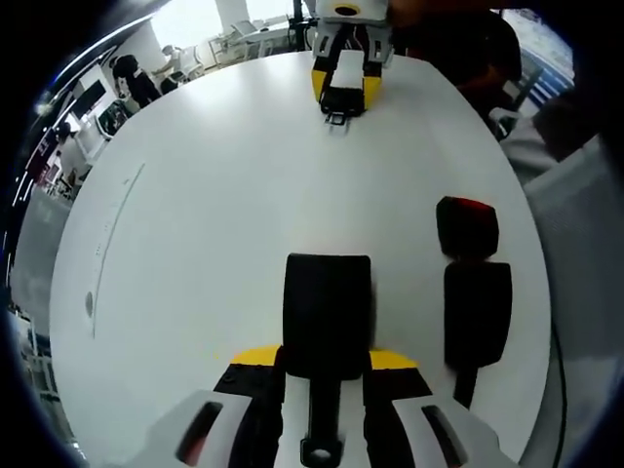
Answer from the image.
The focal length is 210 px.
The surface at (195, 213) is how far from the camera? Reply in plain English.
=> It's roughly 177 millimeters from the lens.
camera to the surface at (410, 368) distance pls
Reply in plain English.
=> Roughly 74 millimeters.
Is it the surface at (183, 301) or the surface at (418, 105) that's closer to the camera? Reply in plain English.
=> the surface at (183, 301)
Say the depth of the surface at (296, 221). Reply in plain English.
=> About 162 millimeters from the camera.
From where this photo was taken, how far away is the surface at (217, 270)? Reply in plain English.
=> About 153 millimeters.
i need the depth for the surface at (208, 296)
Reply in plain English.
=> Estimated at 146 millimeters.
